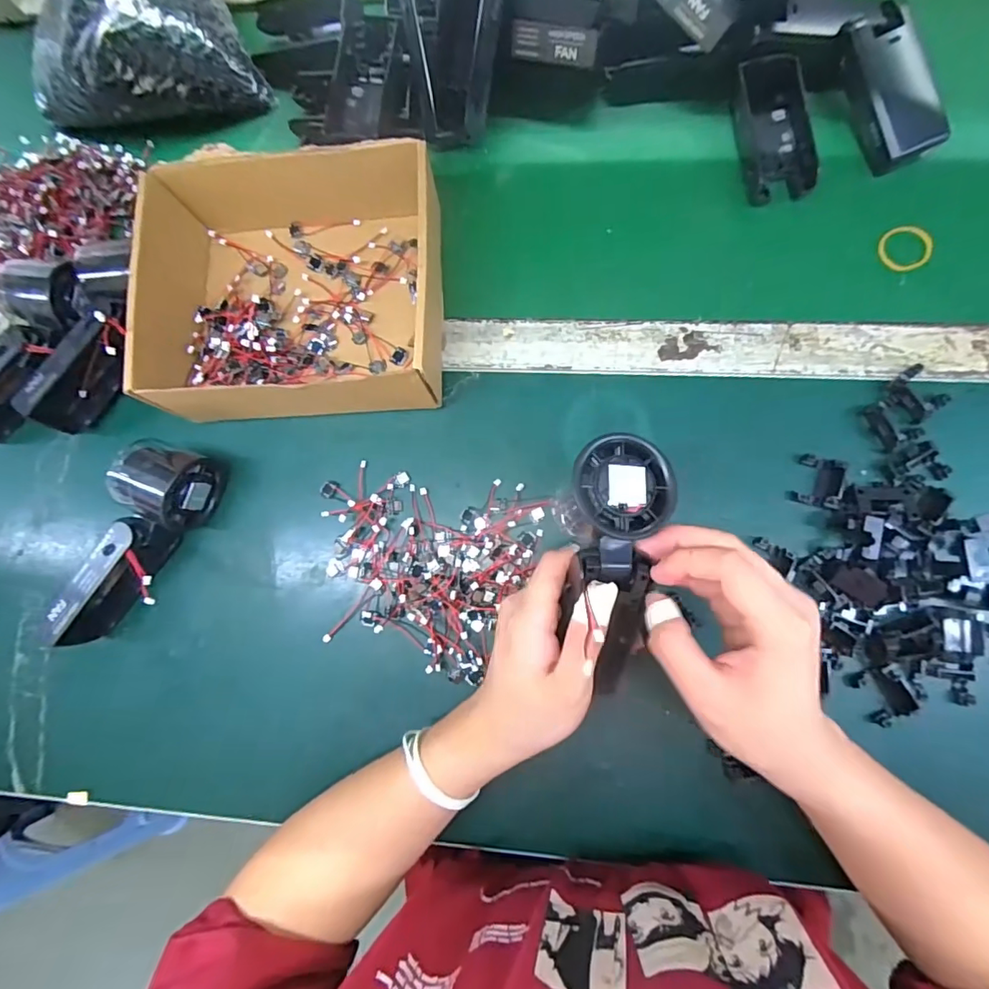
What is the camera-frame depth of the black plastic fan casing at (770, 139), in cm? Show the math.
Opposite edges: (766, 54), (794, 199)
Real size across the line of sight: about 11.6 cm
Size in the image = sqrt((794 - 766)^2 + (199 - 54)^2) = 148 px
Focal length: about 520 px
Depth = focal length * real size / size in the image = 520 * 11.6 / 148 = 40.8 cm
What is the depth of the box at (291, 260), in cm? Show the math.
Opposite edges: (128, 281), (441, 281)
Real size across the line of sight: about 24.0 cm
Size in the image = 441 - 128 = 313 px
Depth = focal length * real size / size in the image = 520 * 24.0 / 313 = 39.9 cm
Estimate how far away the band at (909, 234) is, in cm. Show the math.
Opposite edges: (876, 249), (934, 249)
Real size across the line of sight: about 4.4 cm
Size in the image = 934 - 876 = 58 px
Depth = focal length * real size / size in the image = 520 * 4.4 / 58 = 39.4 cm
